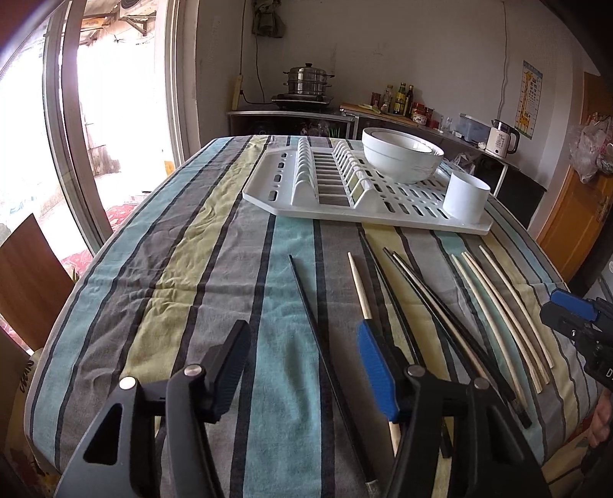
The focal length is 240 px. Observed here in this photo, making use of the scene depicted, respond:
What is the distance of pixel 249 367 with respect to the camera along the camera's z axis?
0.145 metres

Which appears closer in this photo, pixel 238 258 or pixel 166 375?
pixel 166 375

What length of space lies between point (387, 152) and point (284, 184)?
17.1 centimetres

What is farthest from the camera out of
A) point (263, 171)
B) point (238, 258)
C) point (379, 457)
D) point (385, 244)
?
point (263, 171)

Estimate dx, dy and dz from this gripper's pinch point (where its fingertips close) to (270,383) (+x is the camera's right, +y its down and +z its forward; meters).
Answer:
(-0.021, 0.043, 0.007)

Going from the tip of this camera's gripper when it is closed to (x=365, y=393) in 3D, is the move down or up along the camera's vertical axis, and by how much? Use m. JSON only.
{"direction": "down", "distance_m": 0.051}

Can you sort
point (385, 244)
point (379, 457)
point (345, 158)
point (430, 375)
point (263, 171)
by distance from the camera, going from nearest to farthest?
point (430, 375), point (379, 457), point (385, 244), point (263, 171), point (345, 158)

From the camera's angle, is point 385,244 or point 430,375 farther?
point 385,244

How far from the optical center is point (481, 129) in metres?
1.027

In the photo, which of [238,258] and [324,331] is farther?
[238,258]

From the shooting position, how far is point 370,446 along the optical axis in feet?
0.352

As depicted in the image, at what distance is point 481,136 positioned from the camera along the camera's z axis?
105.5 centimetres

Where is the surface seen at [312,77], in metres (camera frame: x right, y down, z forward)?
(0.056, -1.078, 1.058)

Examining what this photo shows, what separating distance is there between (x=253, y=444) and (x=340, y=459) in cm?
5.2

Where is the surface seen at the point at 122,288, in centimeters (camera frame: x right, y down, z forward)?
(-17.7, 2.5, 18.1)

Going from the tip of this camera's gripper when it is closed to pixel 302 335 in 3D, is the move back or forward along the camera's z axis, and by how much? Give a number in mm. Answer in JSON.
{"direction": "forward", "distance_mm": 36}

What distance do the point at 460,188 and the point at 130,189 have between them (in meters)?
2.466

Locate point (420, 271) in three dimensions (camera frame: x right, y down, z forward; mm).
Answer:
(122, 9, 224)

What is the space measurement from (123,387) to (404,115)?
1782 millimetres

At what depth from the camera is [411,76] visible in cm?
110.4

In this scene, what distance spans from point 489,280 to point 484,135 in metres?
1.544

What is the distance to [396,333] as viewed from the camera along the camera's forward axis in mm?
170

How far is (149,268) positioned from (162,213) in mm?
113

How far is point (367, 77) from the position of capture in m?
1.201

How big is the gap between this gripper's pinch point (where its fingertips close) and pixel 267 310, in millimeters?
56

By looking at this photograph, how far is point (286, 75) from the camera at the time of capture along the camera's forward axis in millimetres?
1278

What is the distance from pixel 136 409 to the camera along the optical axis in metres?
0.050
